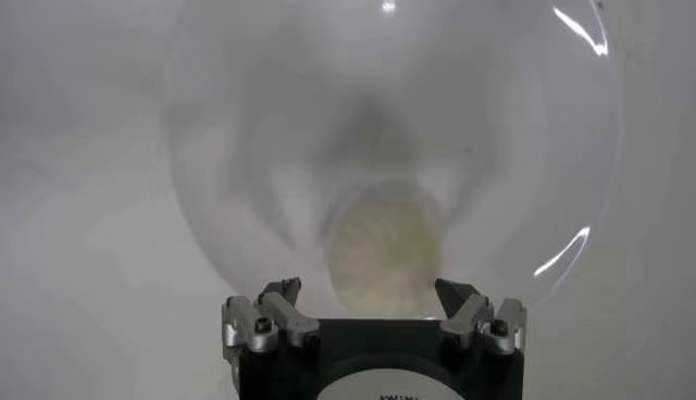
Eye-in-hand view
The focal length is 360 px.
The distance from the surface at <51, 74> to the surface at <485, 20> is 11.9 inches.
The surface at <455, 244> is at a depth of 10.8 inches.
As far as I can tell, the surface at <649, 30> is 10.9 inches from the camera.
Given the surface at <19, 69> and the surface at <392, 353>, the farther one from the lens is the surface at <19, 69>.
The distance separating the surface at <375, 54> and the surface at <455, 244> is roughly 5.9 inches.
From where the picture was taken, the surface at <375, 54> is about 10.1 inches away.
